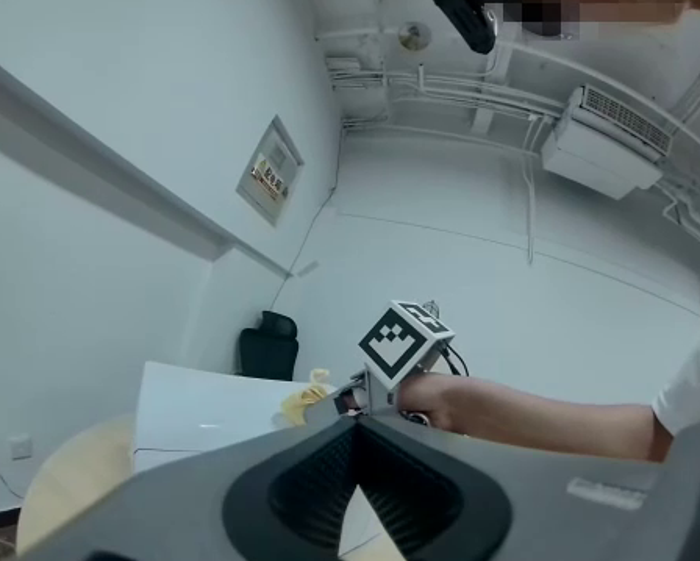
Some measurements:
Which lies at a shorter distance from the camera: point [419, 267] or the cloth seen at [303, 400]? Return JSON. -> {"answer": "cloth seen at [303, 400]"}
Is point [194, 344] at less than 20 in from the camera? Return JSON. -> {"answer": false}
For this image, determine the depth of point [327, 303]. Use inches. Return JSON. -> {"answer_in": 71.1}
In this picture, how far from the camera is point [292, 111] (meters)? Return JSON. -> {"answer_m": 1.368}
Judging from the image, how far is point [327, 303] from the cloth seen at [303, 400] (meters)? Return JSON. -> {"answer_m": 1.537}
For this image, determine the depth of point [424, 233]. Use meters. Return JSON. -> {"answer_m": 1.810}
